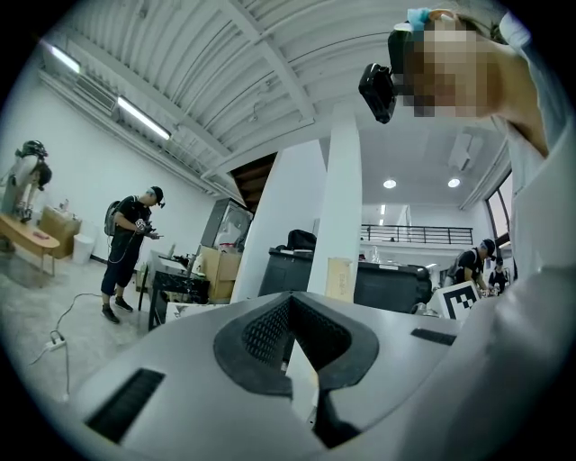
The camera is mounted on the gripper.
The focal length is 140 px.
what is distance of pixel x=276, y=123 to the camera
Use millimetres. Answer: 1622
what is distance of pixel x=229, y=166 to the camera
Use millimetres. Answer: 2323
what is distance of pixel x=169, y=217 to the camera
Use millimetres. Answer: 2587
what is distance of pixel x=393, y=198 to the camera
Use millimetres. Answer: 5417
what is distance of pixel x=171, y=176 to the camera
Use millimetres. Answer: 2557
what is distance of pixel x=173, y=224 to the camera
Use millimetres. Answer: 2666
